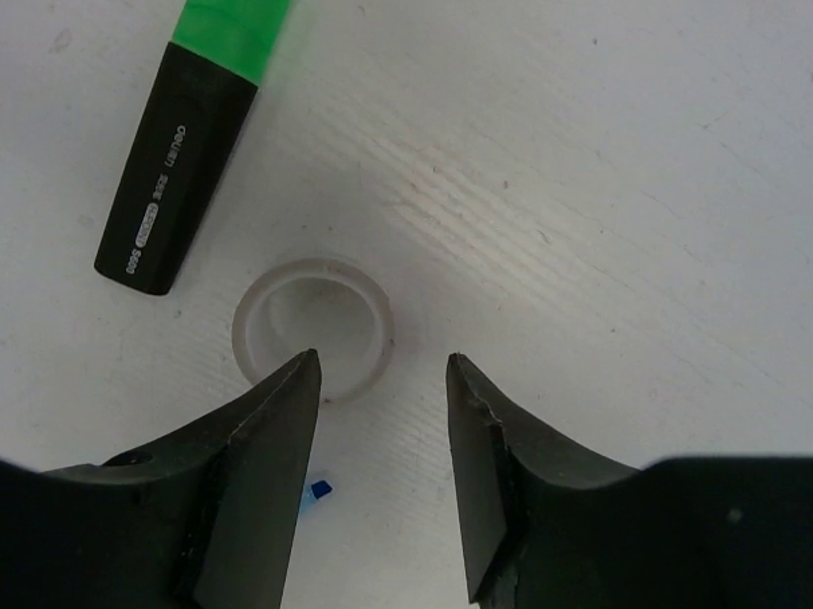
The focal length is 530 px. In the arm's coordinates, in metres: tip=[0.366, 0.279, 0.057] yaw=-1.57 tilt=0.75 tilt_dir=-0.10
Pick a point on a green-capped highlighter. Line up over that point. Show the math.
Green-capped highlighter: pixel (196, 146)
Spot straight below the gripper: (377, 340)
Offset right in the picture ≈ -0.055 m
Offset up in the picture ≈ 0.062 m
Picture right, in the arm's axes = (cos(yaw), sin(yaw)) = (cos(-1.57), sin(-1.57)) = (0.001, -1.000)
Picture up, in the arm's axes = (-sin(yaw), cos(yaw)) = (1.000, 0.001)
Move = offset right · picture right + offset up · picture up = -0.055 · (0.001, -1.000) + 0.062 · (1.000, 0.001) = (0.062, 0.055) m
Goal = tip + move = (0.366, 0.279) + (0.062, 0.055) = (0.428, 0.334) m
Length of the move = √(0.062² + 0.055²) = 0.083 m
Lined up already (within 0.02 m)? 0.083 ≥ 0.02, so no
